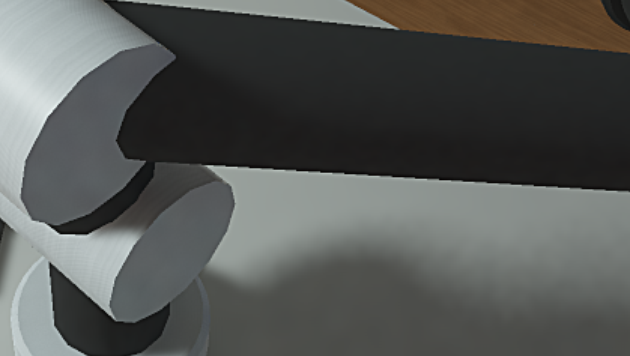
How far back from the lens is the point at (504, 299)?
Answer: It's about 76.4 cm away.
Find the depth of the point at (221, 263).
Answer: Estimated at 75.6 cm.
Compute the depth of the point at (29, 322) in camera coordinates.
Answer: Around 67.6 cm.
What's the camera's distance to the point at (175, 259)?
Answer: It's roughly 59.9 cm from the lens.
